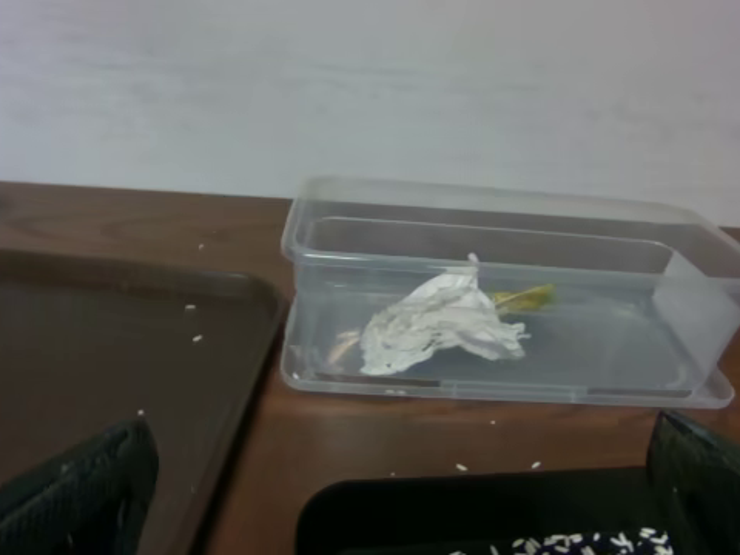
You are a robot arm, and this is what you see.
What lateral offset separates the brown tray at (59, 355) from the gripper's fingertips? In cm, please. 22.8 cm to the left
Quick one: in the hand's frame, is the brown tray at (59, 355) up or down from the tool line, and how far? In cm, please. 11.9 cm down
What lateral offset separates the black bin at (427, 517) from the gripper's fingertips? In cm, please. 1.7 cm to the right
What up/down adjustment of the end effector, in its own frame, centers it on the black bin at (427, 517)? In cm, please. 13.7 cm down
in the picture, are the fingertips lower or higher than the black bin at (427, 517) higher
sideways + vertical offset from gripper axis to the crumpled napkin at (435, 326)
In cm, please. 2.7 cm to the right, then 9.6 cm down
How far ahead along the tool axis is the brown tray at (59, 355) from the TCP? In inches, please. approx. 8.3 in
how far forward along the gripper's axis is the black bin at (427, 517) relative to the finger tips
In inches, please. approx. 3.9 in
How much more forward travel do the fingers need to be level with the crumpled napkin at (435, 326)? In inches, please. approx. 8.4 in
